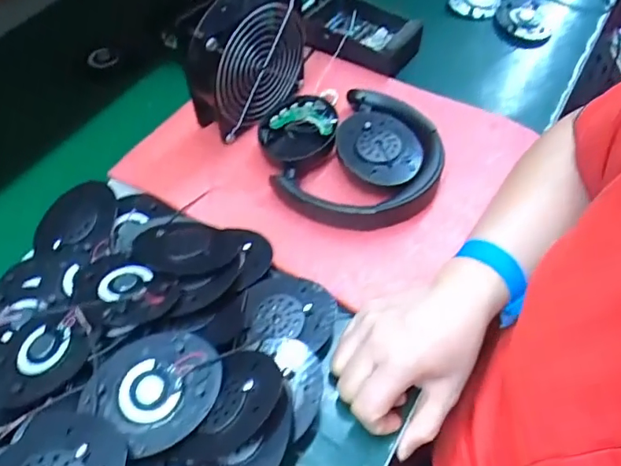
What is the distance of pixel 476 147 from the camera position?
51.3 cm

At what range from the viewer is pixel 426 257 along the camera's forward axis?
1.400ft

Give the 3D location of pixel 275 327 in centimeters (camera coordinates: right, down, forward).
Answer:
(-2.6, 7.0, 38.1)

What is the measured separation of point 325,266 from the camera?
1.382 ft

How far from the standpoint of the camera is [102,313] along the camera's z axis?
0.351m

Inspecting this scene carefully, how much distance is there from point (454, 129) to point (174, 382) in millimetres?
360

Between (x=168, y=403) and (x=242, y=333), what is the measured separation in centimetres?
8.0

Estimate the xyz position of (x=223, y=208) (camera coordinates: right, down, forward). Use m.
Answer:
(-0.076, -0.021, 0.452)

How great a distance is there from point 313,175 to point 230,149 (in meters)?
0.090

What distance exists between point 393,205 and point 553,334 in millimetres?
183

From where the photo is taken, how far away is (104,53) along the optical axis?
62.8 centimetres

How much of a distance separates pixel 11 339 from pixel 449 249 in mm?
341

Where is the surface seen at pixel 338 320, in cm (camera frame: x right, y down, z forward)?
(2.2, 6.8, 40.3)

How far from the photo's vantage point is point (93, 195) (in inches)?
17.81

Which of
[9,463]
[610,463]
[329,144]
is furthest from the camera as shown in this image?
[329,144]

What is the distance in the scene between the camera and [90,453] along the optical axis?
29.0 cm

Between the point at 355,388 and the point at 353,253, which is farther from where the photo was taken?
the point at 353,253

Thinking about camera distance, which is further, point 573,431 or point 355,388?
point 355,388

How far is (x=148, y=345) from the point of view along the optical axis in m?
0.331

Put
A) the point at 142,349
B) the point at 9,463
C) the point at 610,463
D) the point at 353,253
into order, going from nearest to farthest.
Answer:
1. the point at 610,463
2. the point at 9,463
3. the point at 142,349
4. the point at 353,253

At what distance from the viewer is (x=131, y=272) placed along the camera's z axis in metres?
0.383

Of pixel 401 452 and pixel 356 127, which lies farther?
pixel 356 127

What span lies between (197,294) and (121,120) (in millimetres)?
320
